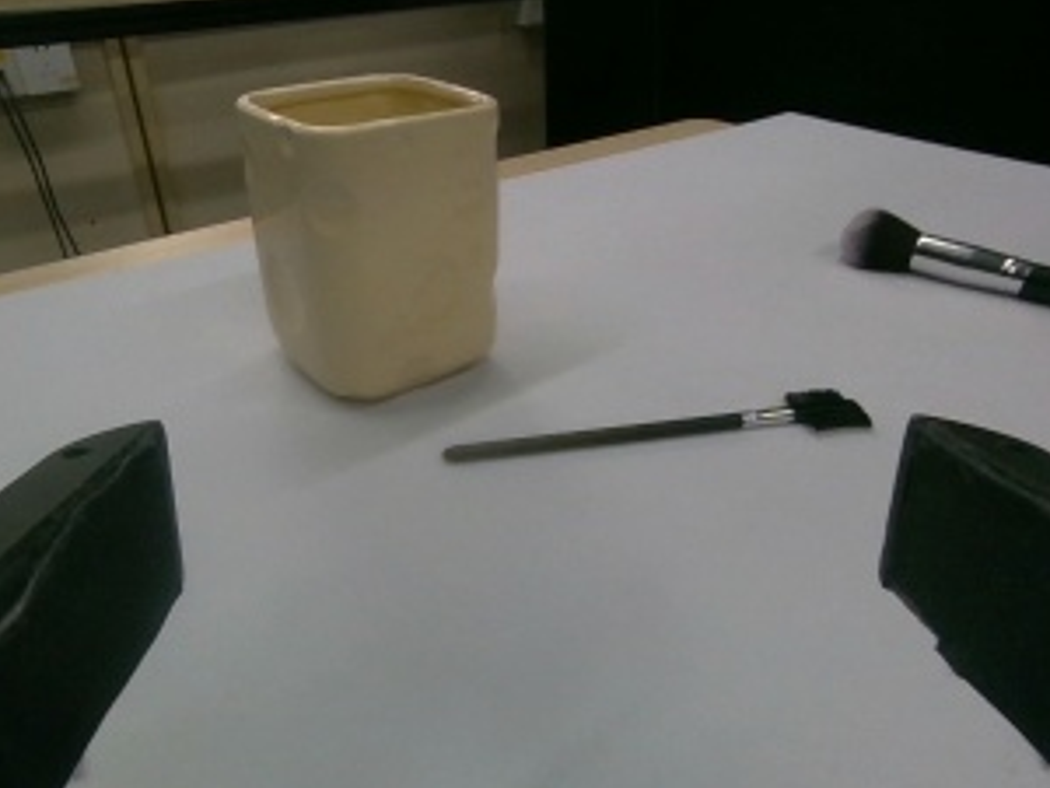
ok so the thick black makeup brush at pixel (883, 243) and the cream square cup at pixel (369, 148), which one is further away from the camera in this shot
The thick black makeup brush.

